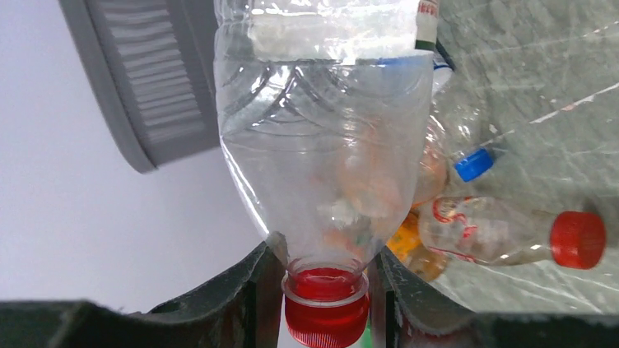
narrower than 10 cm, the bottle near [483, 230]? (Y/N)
Y.
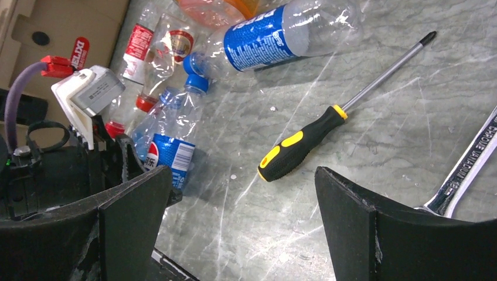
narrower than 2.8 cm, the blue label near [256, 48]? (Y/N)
N.
